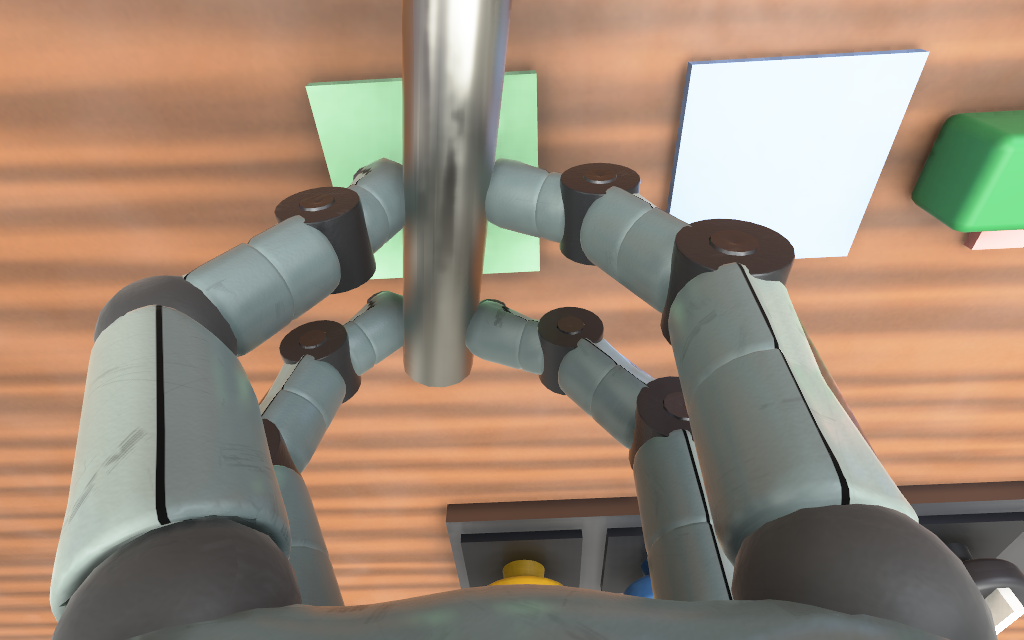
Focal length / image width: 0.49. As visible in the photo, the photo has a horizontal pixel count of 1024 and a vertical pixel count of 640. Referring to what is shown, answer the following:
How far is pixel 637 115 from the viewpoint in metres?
0.158

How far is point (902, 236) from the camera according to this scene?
0.186m

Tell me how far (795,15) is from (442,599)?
0.170 meters

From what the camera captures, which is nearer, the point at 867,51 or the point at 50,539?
the point at 867,51

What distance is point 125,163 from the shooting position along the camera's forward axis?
16.5 centimetres

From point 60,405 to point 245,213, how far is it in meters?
0.146

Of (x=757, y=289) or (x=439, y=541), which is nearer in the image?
(x=757, y=289)

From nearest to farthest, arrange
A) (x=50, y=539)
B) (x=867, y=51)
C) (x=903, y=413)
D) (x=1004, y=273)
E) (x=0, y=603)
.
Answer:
(x=867, y=51), (x=1004, y=273), (x=903, y=413), (x=50, y=539), (x=0, y=603)

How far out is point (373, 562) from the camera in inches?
12.68

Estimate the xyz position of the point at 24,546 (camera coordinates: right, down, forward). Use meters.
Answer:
(-0.288, 0.134, 0.305)

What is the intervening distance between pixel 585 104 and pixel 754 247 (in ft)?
0.317

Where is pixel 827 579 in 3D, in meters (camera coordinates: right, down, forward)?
(0.025, 0.020, 0.040)

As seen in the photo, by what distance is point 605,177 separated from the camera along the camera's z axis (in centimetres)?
10.3

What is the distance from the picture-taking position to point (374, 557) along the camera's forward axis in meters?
0.318

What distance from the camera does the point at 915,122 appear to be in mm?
161

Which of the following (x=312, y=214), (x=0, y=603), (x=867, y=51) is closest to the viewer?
(x=312, y=214)

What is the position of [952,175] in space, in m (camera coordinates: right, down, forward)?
(0.133, -0.044, 0.156)

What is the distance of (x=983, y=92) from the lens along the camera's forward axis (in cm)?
15.6

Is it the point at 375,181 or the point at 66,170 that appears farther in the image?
the point at 66,170

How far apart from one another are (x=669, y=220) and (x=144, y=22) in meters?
0.153

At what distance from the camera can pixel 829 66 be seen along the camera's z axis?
14.6cm

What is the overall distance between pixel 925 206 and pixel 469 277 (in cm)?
15.3

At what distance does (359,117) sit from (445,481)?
18.8 cm
